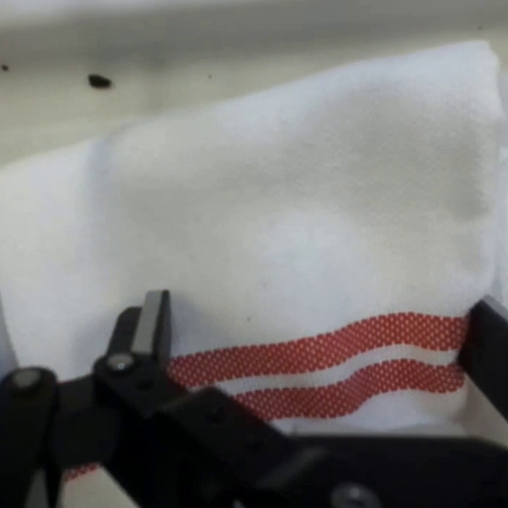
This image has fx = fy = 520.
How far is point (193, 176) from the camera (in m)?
0.154
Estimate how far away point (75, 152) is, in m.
0.162
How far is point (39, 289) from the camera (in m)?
0.165
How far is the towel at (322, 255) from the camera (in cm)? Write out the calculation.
Actual span ≈ 15.4 cm
Edge pixels: (5, 313), (503, 223)
Span in pixels = √((503 - 5)² + (313 - 223)²) = 506 px
Distance = focal length · actual span / span in pixels = 520 · 15.4 / 506 = 15.8 cm
